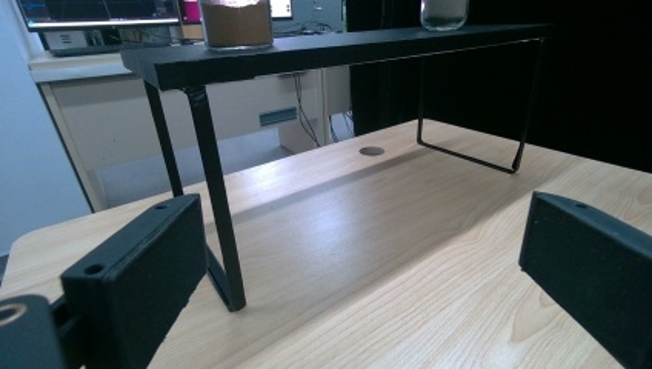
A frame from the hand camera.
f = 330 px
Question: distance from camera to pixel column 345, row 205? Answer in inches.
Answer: 23.1

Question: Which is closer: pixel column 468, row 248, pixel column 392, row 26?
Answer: pixel column 468, row 248

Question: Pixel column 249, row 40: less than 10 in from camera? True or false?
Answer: False

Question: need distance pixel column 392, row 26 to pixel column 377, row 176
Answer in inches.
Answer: 44.9

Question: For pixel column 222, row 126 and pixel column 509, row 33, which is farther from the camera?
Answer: pixel column 222, row 126

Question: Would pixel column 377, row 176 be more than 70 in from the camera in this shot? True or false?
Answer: False

